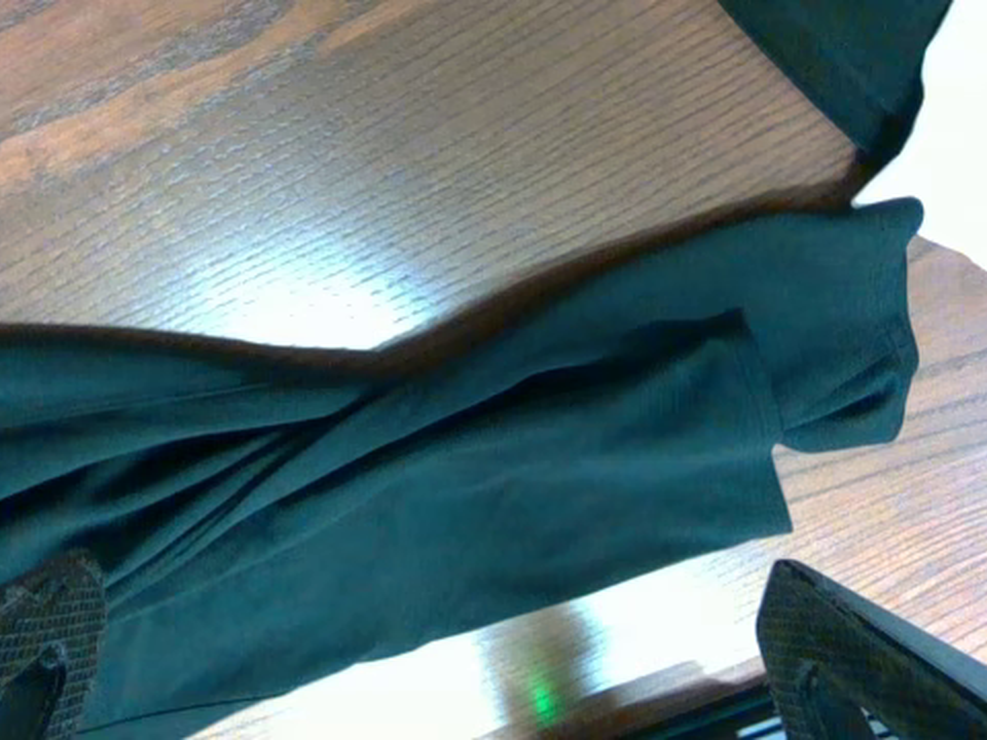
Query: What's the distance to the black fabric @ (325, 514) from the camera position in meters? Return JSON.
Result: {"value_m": 0.275}
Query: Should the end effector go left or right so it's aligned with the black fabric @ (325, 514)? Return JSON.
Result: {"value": "left"}
